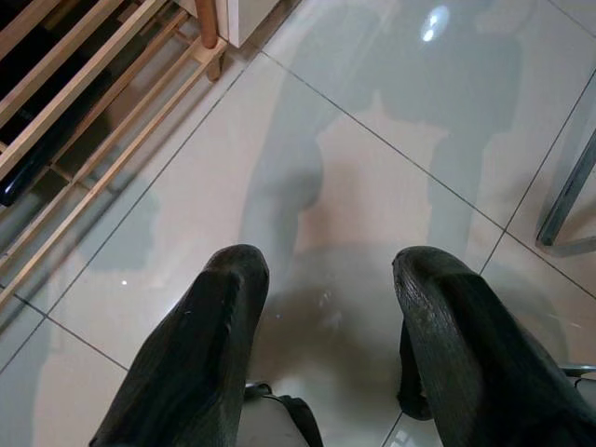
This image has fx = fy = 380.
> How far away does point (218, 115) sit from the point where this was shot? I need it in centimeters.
The depth is 63.1 cm.
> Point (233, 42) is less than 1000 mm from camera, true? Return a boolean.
true
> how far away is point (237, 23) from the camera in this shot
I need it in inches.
Looks like 20.5 in.
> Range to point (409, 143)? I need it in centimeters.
67.0 cm from the camera.
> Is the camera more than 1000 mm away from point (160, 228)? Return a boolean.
false
